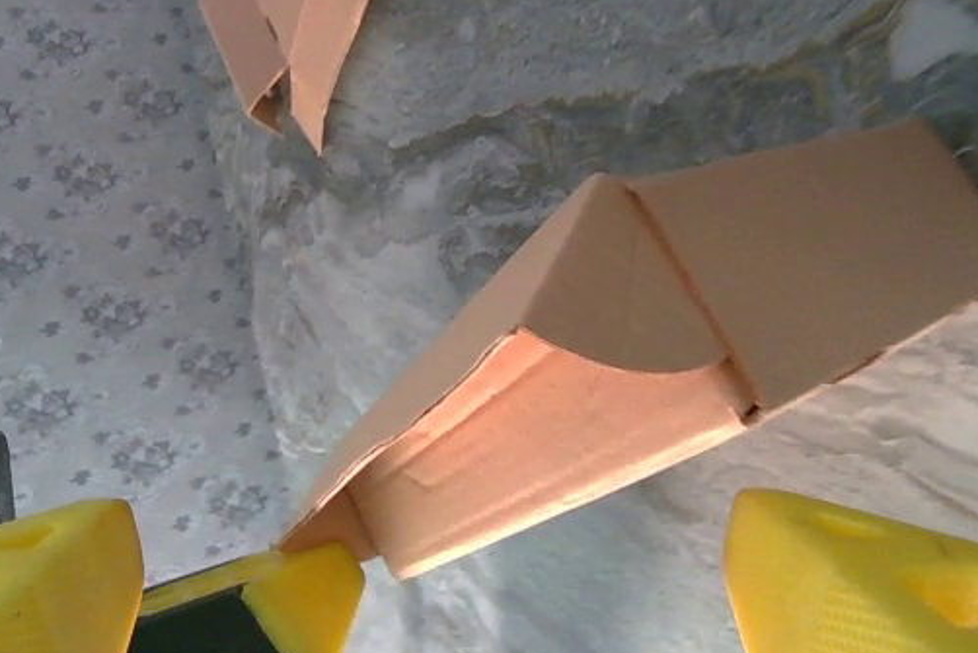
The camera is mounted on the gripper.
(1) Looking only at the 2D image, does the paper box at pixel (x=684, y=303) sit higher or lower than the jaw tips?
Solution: higher
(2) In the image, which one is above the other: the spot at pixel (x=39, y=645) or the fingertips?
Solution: the fingertips
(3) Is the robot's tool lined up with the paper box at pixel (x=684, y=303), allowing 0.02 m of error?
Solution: no
